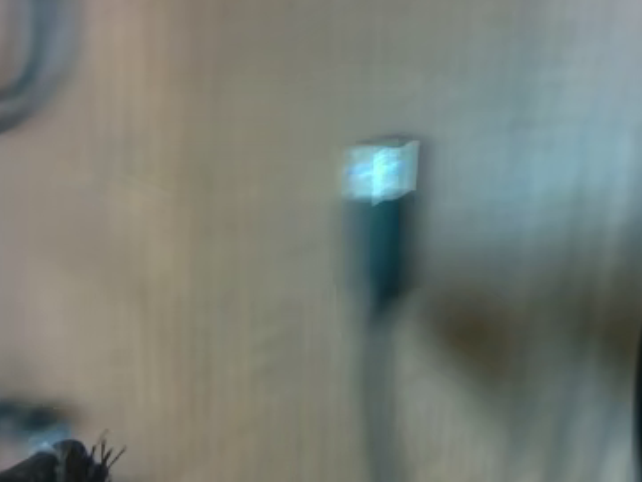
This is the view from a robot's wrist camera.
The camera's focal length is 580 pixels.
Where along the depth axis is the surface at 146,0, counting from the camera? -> I'd say 0.172 meters.
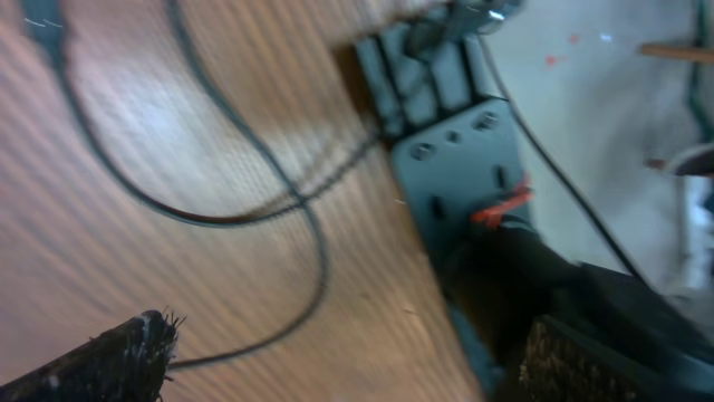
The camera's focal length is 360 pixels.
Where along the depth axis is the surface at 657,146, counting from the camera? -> I'd say 1.069 meters.
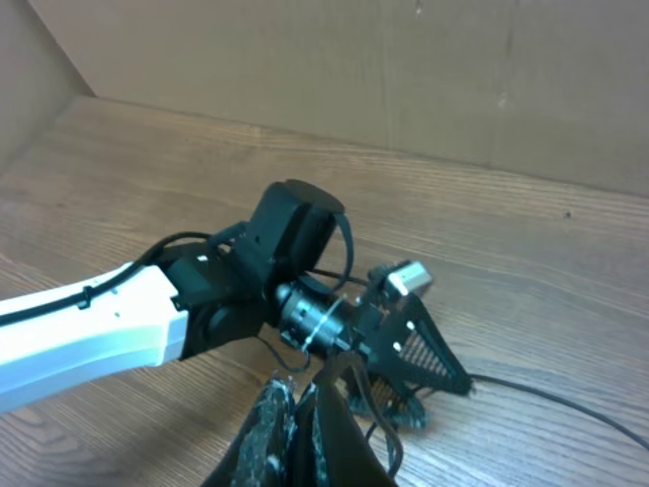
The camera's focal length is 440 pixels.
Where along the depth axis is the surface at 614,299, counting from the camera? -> I'd say 0.489 meters.
